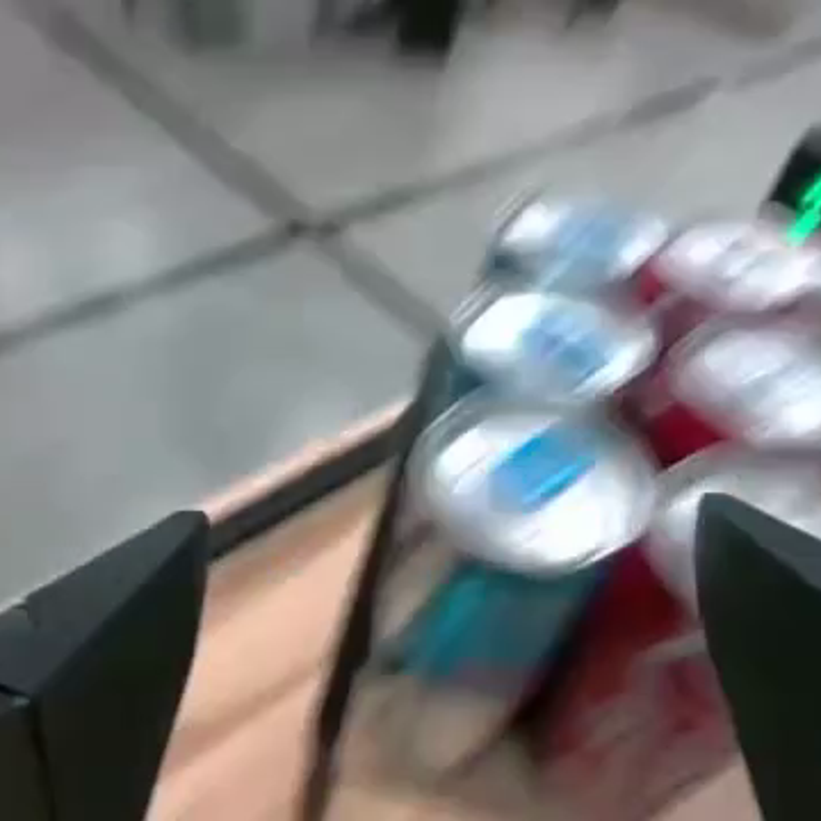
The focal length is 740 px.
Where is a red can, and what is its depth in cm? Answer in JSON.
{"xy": [728, 272], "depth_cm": 25.9}
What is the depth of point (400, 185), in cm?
250.0
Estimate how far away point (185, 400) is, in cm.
174.6
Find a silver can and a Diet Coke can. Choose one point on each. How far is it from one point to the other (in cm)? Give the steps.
Silver can: pixel (555, 345), depth: about 20.3 cm
Diet Coke can: pixel (571, 242), depth: about 24.4 cm
Gap in the image plane: about 4.2 cm
Depth gap = 24.4 - 20.3 = 4.1 cm
Straight-line distance = sqrt(gap in the image plane^2 + depth gap^2) = sqrt(4.2^2 + 4.1^2) = 5.9 cm
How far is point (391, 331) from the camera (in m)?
1.973
